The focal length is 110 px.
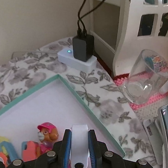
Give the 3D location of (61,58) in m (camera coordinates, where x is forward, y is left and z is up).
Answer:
(0.329, 0.067, 0.078)

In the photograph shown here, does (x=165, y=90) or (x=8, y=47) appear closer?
(x=165, y=90)

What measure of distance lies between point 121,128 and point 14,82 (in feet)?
1.07

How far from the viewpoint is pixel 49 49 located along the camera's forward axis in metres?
0.40

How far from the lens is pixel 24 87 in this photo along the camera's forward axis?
285mm

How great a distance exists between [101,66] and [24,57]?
0.29 m

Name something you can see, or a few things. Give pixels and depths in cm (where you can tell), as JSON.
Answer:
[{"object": "clear glass jar", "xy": [144, 79]}, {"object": "pink knitted mat", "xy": [148, 102], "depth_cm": 26.1}, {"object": "black button", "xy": [79, 166], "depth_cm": 9.6}, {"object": "black charger", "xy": [82, 48], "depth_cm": 26.4}]

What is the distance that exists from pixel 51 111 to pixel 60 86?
7.0 centimetres

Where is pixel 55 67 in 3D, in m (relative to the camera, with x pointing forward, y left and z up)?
(0.328, 0.084, 0.051)

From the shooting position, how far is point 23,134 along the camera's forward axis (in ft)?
0.65

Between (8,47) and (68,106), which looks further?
(8,47)

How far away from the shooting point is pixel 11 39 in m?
0.36

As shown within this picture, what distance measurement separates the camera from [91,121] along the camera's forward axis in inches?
8.53

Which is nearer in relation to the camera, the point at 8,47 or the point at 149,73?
the point at 149,73

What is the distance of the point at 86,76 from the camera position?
0.30 meters

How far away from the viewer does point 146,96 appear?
0.706ft

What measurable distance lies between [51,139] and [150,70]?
211 millimetres

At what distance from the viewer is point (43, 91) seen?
0.27 metres
